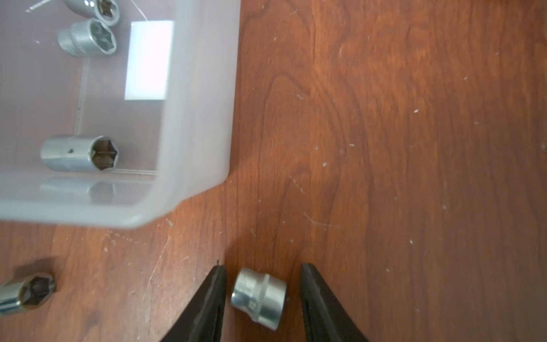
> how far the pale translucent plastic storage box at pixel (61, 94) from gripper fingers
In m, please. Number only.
0.142
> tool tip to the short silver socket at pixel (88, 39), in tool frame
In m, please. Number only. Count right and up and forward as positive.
-0.092, 0.099, 0.053
